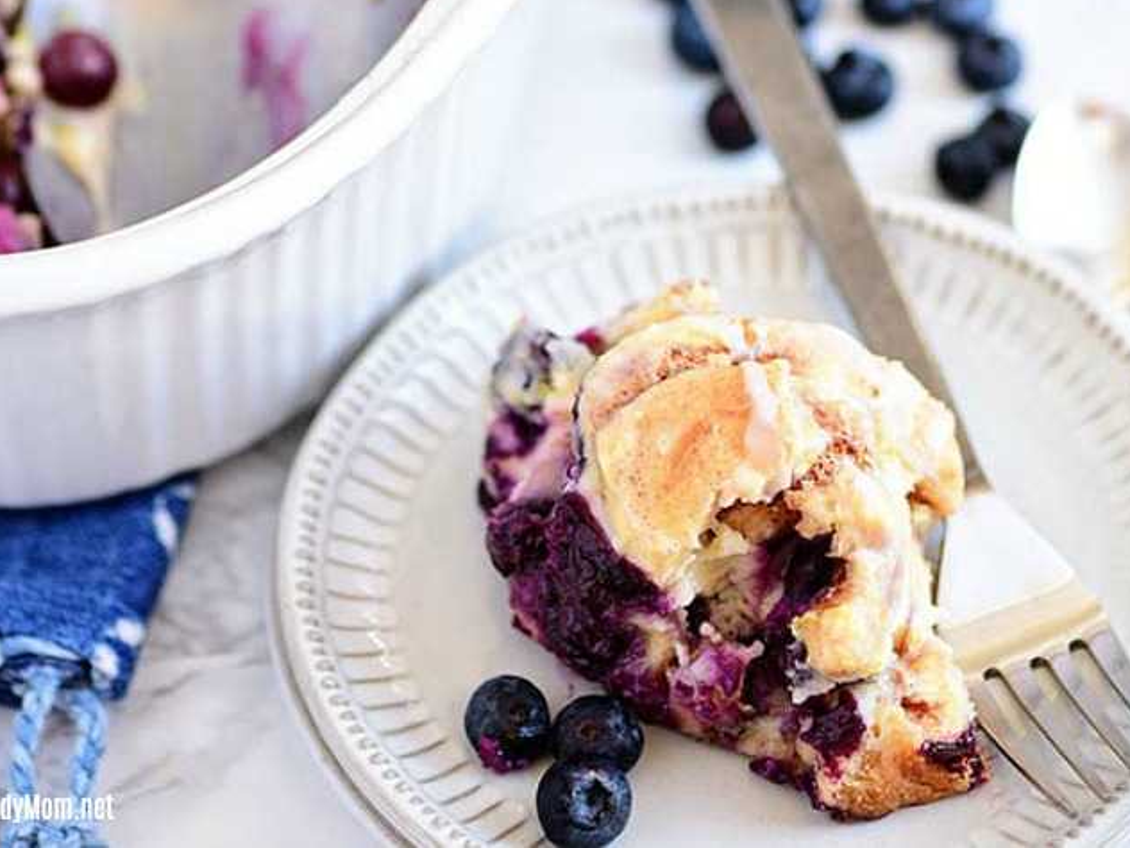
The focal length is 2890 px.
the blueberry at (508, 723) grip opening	1.4 cm
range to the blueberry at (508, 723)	42.0 cm
